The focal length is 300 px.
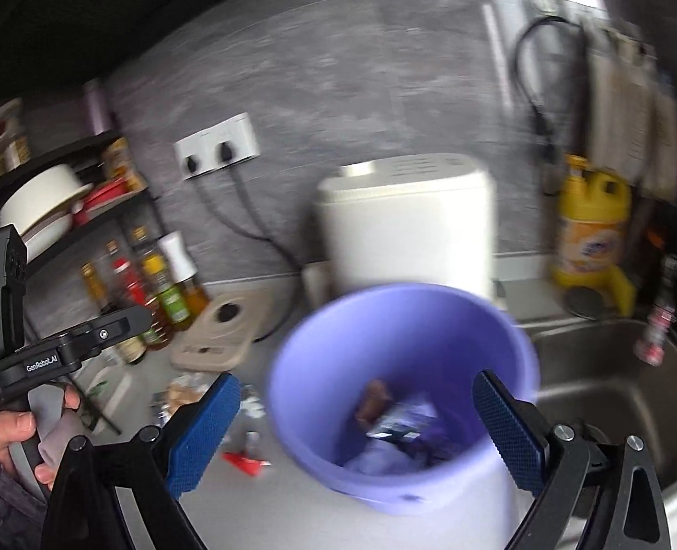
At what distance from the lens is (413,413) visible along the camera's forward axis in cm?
25.3

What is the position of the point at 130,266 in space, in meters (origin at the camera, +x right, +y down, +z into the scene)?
(-0.444, -0.024, 0.514)

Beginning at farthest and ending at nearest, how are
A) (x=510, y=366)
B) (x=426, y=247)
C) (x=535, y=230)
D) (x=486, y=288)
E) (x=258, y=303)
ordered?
(x=258, y=303), (x=535, y=230), (x=486, y=288), (x=426, y=247), (x=510, y=366)

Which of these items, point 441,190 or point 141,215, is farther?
point 141,215

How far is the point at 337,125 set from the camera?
1.451 feet

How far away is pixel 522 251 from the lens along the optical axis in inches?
18.79

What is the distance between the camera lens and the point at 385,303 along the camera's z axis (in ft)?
0.91

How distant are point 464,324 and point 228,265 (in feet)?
1.75

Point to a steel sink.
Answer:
(633, 391)

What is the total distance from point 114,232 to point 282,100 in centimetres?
54.2

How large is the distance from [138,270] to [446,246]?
60.3 cm

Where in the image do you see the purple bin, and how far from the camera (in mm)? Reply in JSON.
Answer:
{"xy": [403, 343], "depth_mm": 291}

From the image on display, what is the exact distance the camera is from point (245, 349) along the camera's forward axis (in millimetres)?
474

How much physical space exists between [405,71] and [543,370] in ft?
1.63

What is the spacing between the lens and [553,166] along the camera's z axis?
0.38 meters

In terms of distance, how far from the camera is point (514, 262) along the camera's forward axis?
483 millimetres

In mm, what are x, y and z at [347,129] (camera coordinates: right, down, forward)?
(12, -239, 443)

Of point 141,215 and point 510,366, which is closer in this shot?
point 510,366

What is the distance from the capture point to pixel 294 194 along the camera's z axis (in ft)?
1.71
